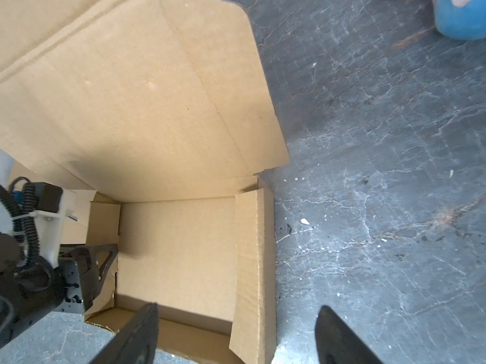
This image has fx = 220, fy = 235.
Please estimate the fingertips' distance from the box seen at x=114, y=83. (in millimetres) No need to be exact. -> 148mm
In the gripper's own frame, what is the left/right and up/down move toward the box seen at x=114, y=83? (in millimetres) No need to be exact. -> left 78mm, up 78mm
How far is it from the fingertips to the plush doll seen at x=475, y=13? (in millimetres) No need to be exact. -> 267mm
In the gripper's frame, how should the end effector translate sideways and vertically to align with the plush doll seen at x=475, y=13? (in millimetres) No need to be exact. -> right 187mm, up 122mm
